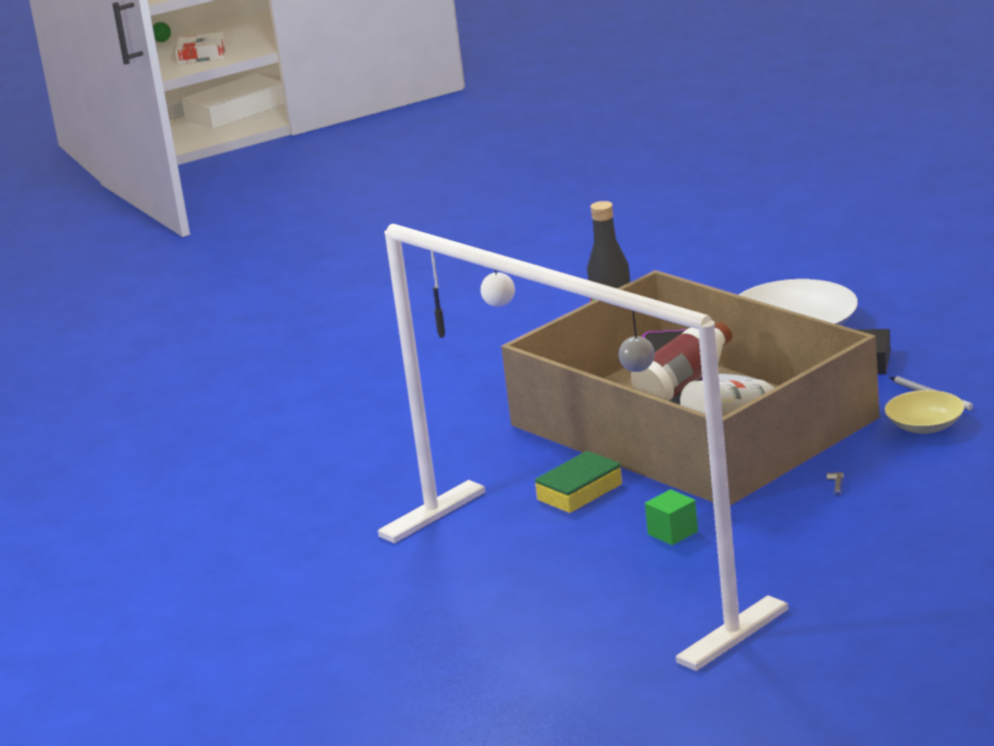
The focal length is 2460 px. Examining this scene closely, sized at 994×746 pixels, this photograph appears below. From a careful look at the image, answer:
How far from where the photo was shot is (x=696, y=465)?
3.099m

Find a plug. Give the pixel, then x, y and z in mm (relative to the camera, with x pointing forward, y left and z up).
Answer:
[439, 314], at (2975, 70, 71)

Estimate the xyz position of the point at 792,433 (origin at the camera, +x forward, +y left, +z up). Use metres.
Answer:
(3.139, -0.378, -0.077)

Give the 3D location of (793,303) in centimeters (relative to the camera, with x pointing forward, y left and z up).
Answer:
(359.1, -43.3, 10.1)

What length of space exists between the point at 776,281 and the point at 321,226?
83.5cm

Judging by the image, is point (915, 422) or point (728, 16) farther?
point (728, 16)

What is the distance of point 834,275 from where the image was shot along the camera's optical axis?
3.695m

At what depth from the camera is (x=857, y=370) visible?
10.497 feet

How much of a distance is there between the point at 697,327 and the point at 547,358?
74.4 centimetres

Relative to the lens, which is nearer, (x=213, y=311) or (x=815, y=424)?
(x=815, y=424)

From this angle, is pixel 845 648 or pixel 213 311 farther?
pixel 213 311

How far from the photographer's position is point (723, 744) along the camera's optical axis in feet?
8.587

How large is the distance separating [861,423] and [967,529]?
307 millimetres

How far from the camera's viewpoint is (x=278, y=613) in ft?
9.762

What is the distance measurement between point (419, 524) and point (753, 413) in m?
0.445

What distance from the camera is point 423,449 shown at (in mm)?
3105

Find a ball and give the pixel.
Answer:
(497, 289)

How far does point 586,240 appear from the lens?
3931mm

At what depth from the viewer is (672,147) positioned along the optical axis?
427.0cm
